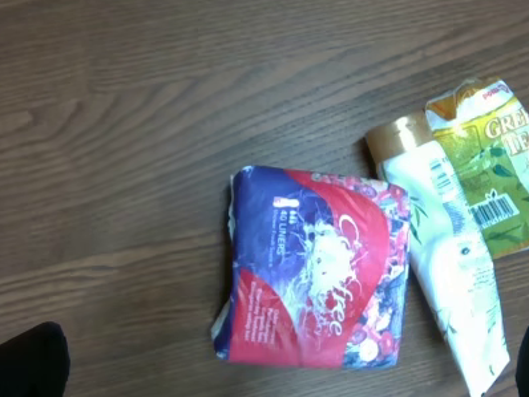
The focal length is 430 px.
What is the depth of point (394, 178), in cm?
32.1
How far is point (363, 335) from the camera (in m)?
0.285
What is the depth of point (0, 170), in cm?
33.1
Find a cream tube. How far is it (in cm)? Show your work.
Location: (449, 255)
Endpoints: (393, 122), (498, 373)
Size in pixels = √((498 - 393)² + (373 - 122)²) = 272 px
Actual size ≈ 20.2 cm
Distance from the camera = focal length × actual size / size in pixels = 430 × 20.2 / 272 = 31.9 cm
